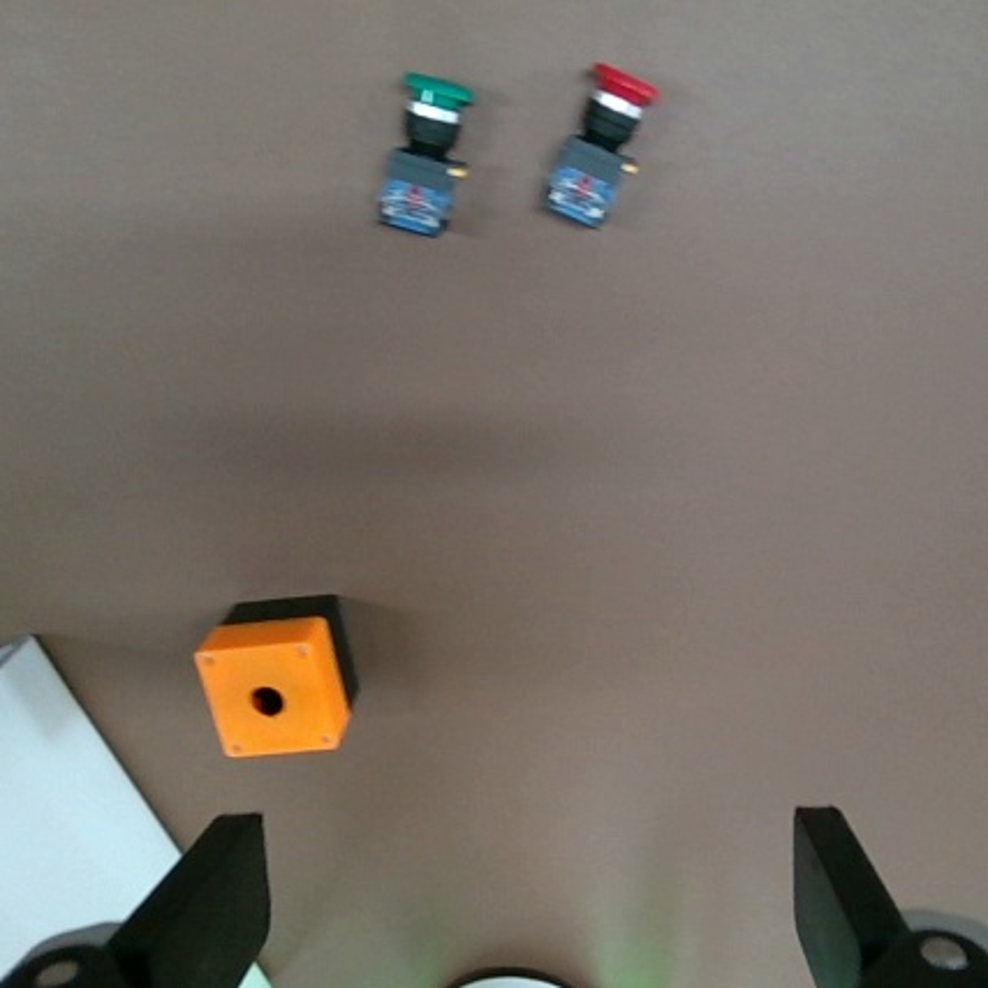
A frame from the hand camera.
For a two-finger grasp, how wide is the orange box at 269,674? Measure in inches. 3.3 inches
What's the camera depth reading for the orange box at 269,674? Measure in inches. 21.5 inches
